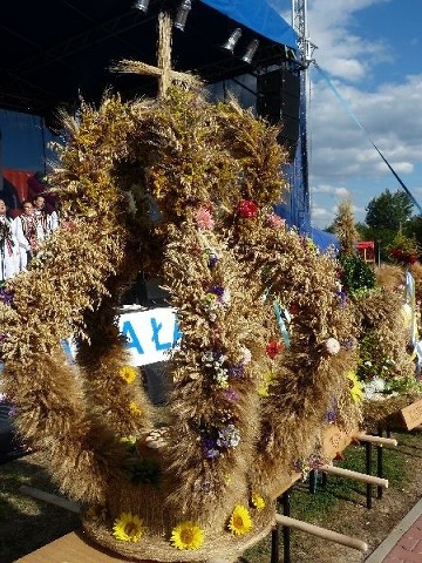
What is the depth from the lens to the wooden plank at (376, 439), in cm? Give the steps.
Opposite edges: (355, 435), (397, 444)
Actual size across the view: about 34.8 cm
Apparent size = sqrt((397 - 355)^2 + (444 - 435)^2) = 43 px
Focal length: about 580 px
Depth = focal length * actual size / apparent size = 580 * 34.8 / 43 = 469.4 cm
